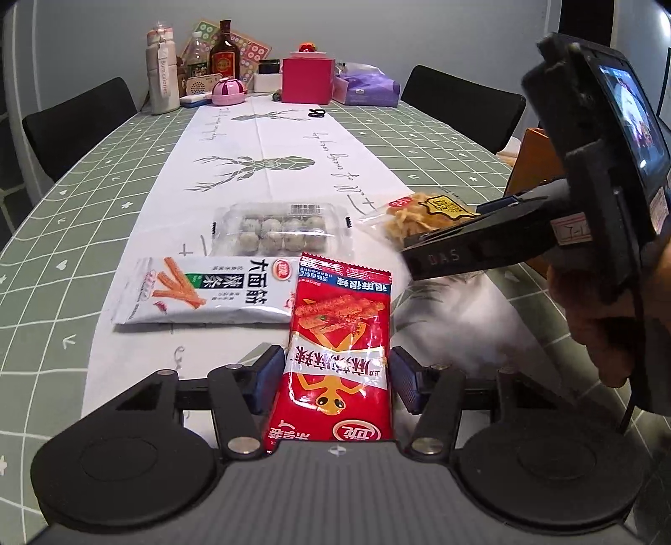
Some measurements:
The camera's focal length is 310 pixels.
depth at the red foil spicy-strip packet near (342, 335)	15.5 cm
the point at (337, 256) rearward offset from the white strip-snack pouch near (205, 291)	4.8 cm
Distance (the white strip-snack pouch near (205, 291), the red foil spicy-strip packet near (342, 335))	9.4 cm
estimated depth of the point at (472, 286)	22.5 cm
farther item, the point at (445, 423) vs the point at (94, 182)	the point at (94, 182)
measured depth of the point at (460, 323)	19.7 cm
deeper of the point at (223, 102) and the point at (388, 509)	the point at (223, 102)
